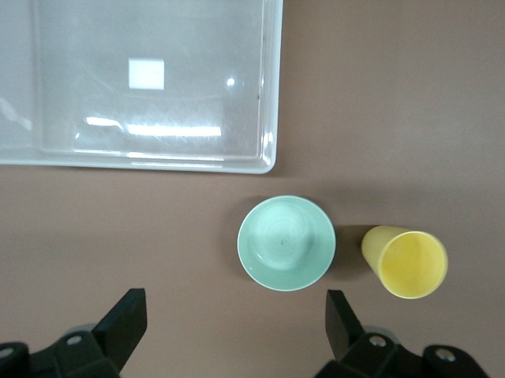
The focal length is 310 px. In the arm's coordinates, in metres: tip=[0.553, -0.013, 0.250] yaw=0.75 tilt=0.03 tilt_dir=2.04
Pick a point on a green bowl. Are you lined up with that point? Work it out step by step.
Green bowl: pixel (286, 243)
Spot straight below the gripper: (246, 229)
Offset right in the picture ~ 0.055 m
Offset up in the picture ~ -0.025 m
Picture right, in the arm's axes = (cos(yaw), sin(yaw)) = (cos(0.75), sin(0.75)) = (0.732, 0.682)
Picture up, in the arm's axes = (-sin(yaw), cos(yaw)) = (-0.682, 0.732)
Move = offset right * picture right + offset up * picture up = 0.055 * (0.732, 0.682) + (-0.025) * (-0.682, 0.732) = (0.057, 0.019) m
Goal = tip + move = (0.553, -0.013) + (0.057, 0.019) = (0.610, 0.006) m
Distance to move = sqrt(0.057**2 + 0.019**2) = 0.060 m
Lined up (within 0.02 m)? 0.060 >= 0.02, so no
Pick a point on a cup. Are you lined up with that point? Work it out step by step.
Cup: pixel (407, 259)
Spot straight below the gripper: (246, 229)
Offset right in the picture ~ 0.208 m
Offset up in the picture ~ -0.044 m
Picture right, in the arm's axes = (cos(yaw), sin(yaw)) = (cos(0.75), sin(0.75)) = (0.732, 0.682)
Picture up, in the arm's axes = (-sin(yaw), cos(yaw)) = (-0.682, 0.732)
Move = offset right * picture right + offset up * picture up = 0.208 * (0.732, 0.682) + (-0.044) * (-0.682, 0.732) = (0.182, 0.110) m
Goal = tip + move = (0.553, -0.013) + (0.182, 0.110) = (0.735, 0.097) m
Distance to move = sqrt(0.182**2 + 0.110**2) = 0.213 m
Lined up (within 0.02 m)? 0.213 >= 0.02, so no
